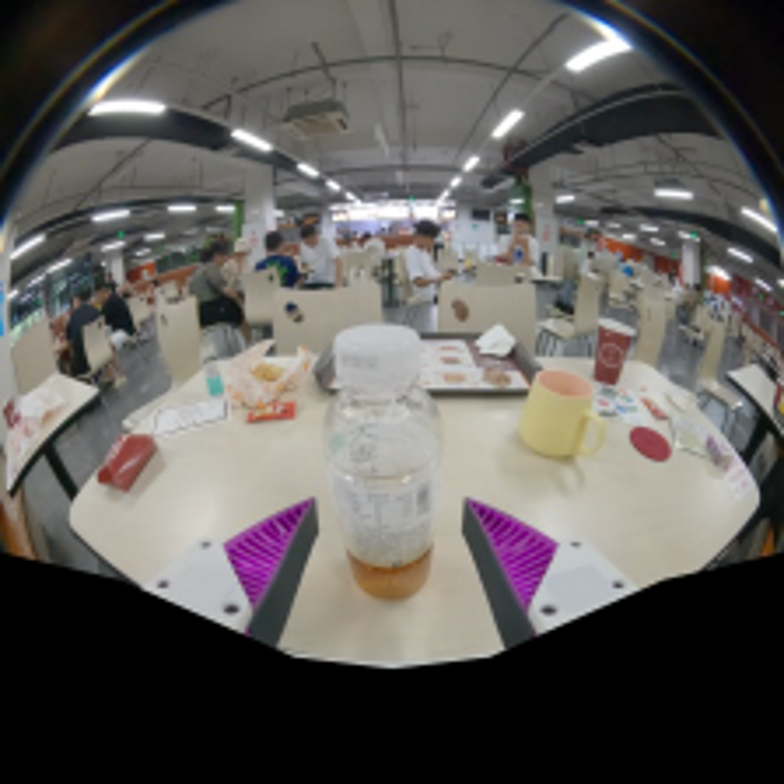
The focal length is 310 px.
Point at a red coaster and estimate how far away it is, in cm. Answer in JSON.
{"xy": [645, 442], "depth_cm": 35.2}
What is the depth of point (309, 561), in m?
0.24
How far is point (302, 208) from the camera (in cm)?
694.7
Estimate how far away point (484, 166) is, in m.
5.99
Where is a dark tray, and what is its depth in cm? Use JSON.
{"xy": [519, 362], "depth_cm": 59.8}
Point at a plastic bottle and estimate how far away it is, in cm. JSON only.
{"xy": [383, 432], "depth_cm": 13.9}
